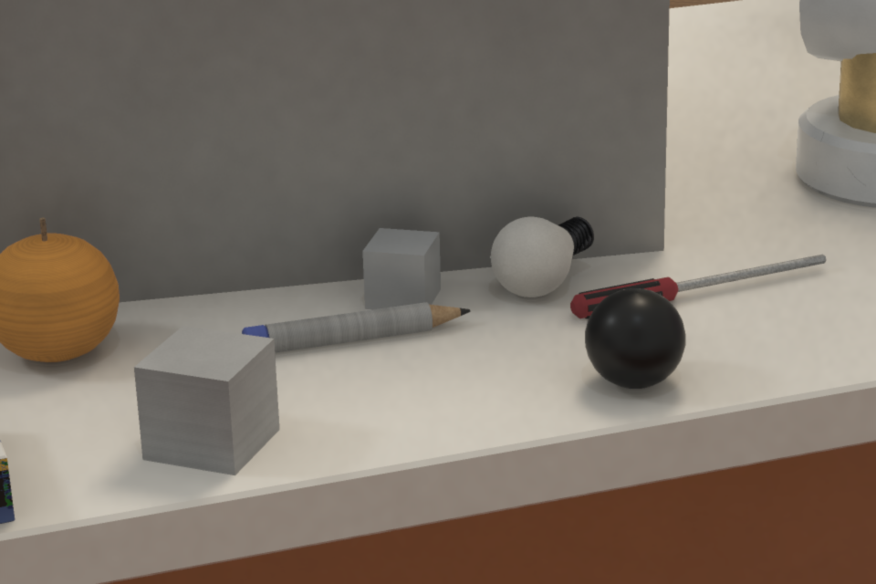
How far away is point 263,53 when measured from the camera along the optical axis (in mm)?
908

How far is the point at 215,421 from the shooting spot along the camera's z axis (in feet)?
2.542

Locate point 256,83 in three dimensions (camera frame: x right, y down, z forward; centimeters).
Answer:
(-8.4, -9.6, 91.3)

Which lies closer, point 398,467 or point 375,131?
point 398,467

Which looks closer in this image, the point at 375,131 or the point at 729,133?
the point at 375,131

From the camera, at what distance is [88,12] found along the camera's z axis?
2.906 feet

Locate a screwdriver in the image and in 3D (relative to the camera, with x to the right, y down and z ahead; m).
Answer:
(672,287), at (0.109, -0.002, 0.920)

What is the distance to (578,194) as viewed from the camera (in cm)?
96.5

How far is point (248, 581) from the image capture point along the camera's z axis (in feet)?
7.574

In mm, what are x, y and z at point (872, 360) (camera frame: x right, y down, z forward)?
(190, 30, 863)

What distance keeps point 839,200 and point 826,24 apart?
0.306ft

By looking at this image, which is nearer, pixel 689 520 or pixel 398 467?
pixel 398 467

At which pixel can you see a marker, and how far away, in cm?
(355, 326), 88.7 cm

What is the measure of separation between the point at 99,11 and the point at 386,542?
155.9cm

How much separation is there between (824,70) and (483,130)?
38.8 cm

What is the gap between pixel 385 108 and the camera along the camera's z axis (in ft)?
3.048

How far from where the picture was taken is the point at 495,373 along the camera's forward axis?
861 mm

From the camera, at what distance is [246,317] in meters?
0.923

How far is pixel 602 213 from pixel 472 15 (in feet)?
0.403
